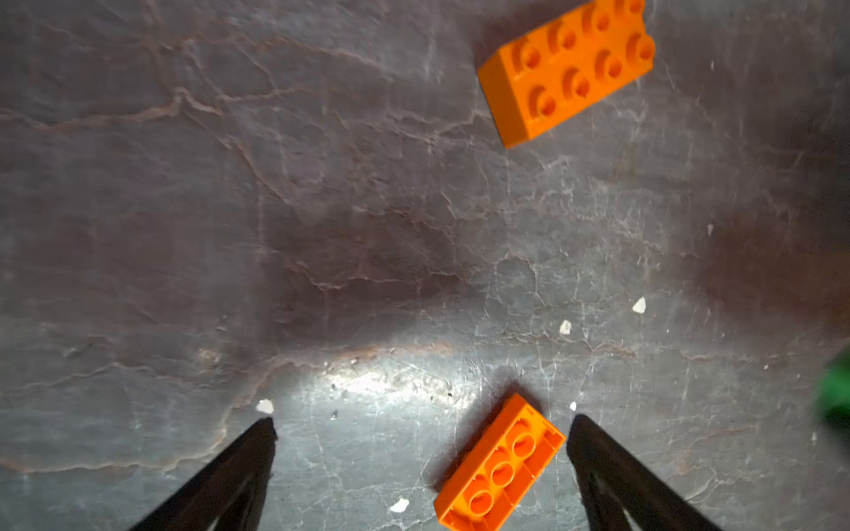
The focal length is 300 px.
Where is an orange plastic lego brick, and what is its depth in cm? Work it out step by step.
Position in the image: (497, 472)
Opposite edges: (470, 451), (525, 493)
Span in the image = √((525 − 470)² + (493 − 451)²) = 69 px
Actual span ≈ 3.5 cm
Distance = focal length × actual span / span in the image = 300 × 3.5 / 69 = 15.2 cm
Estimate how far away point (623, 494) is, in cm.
7.0
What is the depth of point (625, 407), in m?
0.174
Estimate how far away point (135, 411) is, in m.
0.111
